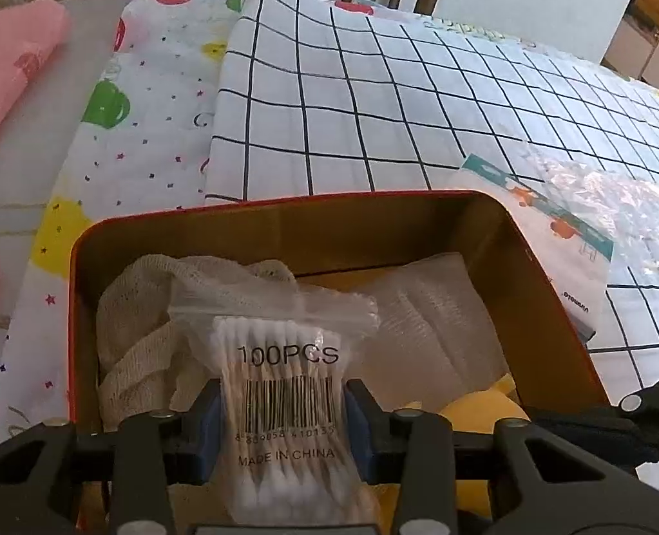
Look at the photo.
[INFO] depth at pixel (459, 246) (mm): 230
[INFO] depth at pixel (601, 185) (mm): 340
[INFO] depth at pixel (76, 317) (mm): 143
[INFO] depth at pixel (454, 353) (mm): 196
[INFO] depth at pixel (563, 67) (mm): 490
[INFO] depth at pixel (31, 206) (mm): 234
